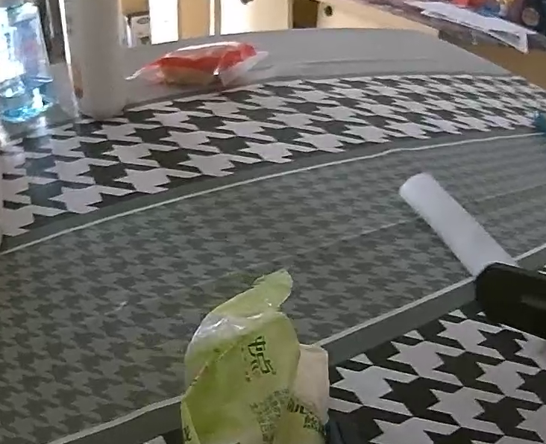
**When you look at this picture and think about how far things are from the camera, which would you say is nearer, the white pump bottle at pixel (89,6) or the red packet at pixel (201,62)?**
white pump bottle

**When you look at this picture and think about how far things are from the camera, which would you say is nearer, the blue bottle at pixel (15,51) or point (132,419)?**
point (132,419)

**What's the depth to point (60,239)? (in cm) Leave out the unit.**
19

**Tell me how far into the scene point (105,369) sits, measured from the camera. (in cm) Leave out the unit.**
14

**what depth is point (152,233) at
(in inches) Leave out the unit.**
8

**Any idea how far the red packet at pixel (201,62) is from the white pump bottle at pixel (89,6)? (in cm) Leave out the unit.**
10

